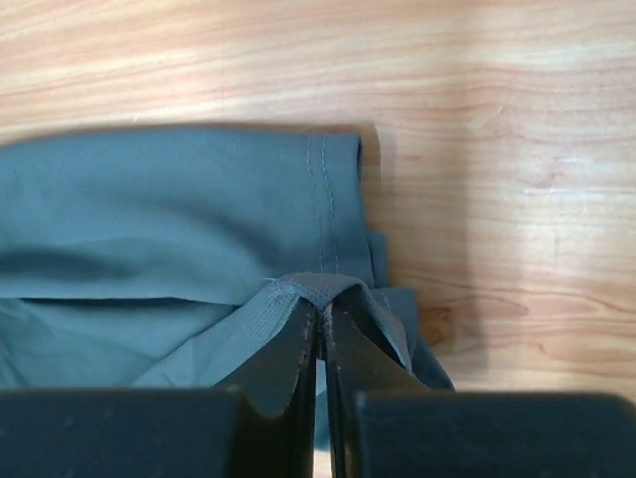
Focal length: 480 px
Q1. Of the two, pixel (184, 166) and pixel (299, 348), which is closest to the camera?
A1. pixel (299, 348)

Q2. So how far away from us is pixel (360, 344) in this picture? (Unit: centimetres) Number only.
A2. 10.3

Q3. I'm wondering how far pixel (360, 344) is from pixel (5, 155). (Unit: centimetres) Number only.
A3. 21.0

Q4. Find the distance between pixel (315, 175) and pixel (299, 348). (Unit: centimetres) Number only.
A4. 10.0

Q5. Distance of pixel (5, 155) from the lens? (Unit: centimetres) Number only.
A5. 22.8

